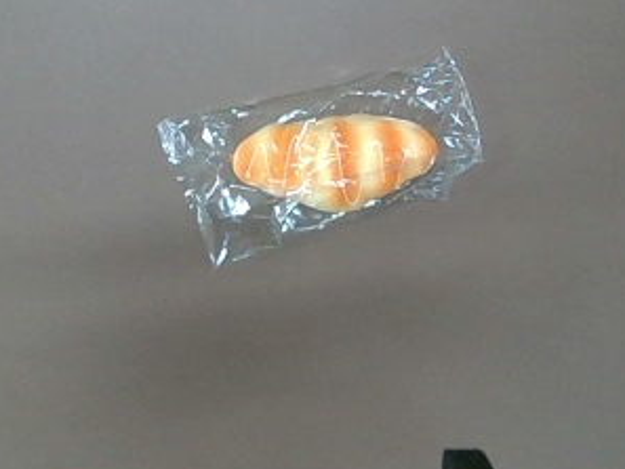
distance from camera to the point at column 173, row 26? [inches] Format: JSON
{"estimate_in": 20.5}

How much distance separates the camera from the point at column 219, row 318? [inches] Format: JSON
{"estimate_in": 22.3}

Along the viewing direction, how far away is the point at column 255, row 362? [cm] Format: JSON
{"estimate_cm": 57.6}

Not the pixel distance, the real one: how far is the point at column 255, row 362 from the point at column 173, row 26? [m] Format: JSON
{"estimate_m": 0.237}

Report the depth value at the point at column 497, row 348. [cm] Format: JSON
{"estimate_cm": 58.5}

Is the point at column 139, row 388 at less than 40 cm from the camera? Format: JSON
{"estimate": false}

